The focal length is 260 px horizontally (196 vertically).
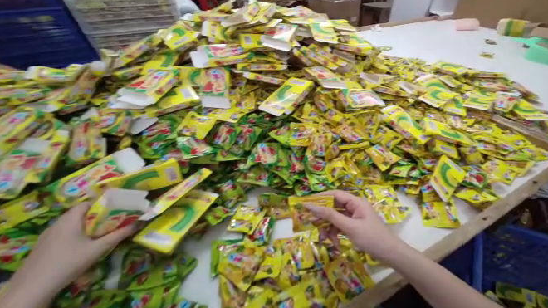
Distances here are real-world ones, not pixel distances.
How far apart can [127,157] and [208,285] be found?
0.920 feet

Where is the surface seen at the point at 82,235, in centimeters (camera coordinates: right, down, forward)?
(-22.3, 11.9, 37.7)

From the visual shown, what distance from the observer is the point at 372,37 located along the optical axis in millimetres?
1215

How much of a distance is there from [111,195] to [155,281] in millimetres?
166

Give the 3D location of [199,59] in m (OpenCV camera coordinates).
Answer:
(-0.146, -0.244, 0.493)

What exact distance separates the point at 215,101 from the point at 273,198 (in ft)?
0.862

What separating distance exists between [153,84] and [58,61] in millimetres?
1493

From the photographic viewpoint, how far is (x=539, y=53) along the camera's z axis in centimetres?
92.5

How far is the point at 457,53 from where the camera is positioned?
3.628 feet

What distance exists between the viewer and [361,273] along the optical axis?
1.392ft

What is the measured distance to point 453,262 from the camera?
687mm

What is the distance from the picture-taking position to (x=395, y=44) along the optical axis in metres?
1.166

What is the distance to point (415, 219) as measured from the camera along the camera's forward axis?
0.486 m

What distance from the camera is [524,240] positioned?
0.716m

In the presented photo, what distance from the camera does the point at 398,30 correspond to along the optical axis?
1.239 m

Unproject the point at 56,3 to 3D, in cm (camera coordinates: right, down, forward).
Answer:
(-118.9, -108.2, 134.9)
